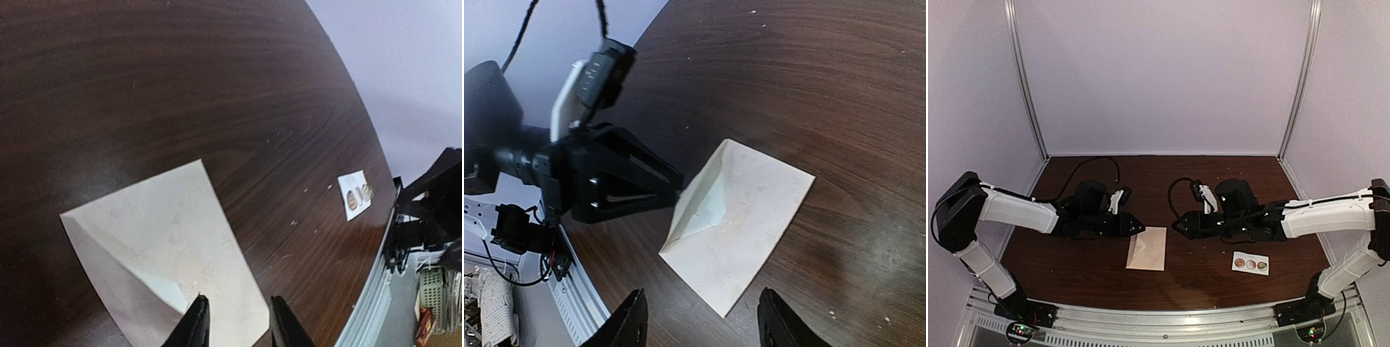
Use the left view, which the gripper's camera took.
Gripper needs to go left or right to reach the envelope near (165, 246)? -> The envelope near (165, 246)? left.
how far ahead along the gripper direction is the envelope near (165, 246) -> Roughly 6.1 centimetres ahead of the tips.
